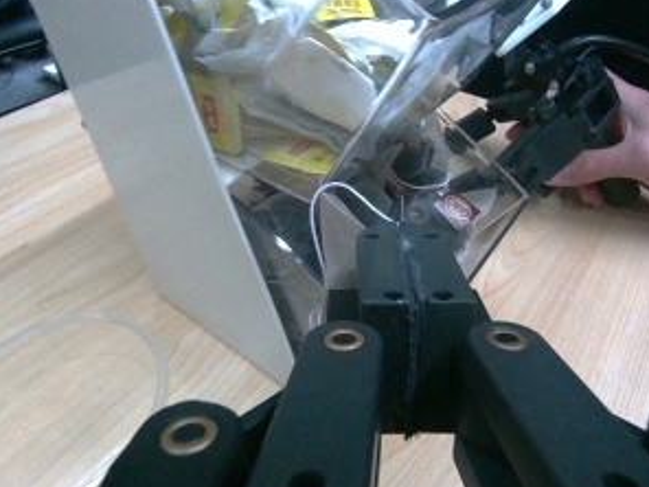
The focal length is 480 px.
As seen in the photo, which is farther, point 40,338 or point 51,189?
point 51,189

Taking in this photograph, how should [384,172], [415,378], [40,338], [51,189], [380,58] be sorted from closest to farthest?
1. [415,378]
2. [380,58]
3. [384,172]
4. [40,338]
5. [51,189]

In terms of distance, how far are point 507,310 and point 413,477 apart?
12.0cm

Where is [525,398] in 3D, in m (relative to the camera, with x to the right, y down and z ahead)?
(0.026, 0.020, 0.059)

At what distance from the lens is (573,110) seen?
0.949 ft

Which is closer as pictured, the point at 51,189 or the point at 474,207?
the point at 474,207

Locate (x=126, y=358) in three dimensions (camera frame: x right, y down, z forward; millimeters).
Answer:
(-111, 65, 274)

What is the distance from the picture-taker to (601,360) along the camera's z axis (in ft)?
0.858

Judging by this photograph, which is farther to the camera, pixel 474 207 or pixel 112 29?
pixel 474 207

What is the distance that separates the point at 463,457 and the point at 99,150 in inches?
8.44

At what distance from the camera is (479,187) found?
25.3 cm

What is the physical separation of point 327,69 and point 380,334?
0.091 m

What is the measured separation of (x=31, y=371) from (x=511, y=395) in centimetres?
28.5

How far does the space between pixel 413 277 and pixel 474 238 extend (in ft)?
0.502

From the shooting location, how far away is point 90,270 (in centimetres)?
32.4

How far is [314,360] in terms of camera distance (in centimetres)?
6.9

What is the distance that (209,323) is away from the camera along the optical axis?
277 mm

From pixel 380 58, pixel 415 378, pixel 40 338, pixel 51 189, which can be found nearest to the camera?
pixel 415 378

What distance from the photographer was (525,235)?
13.21 inches

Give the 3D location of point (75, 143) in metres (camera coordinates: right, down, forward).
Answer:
(-0.220, -0.089, 0.436)

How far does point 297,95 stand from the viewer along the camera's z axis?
0.156 meters

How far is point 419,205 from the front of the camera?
0.241m

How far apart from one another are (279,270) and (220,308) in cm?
5.8
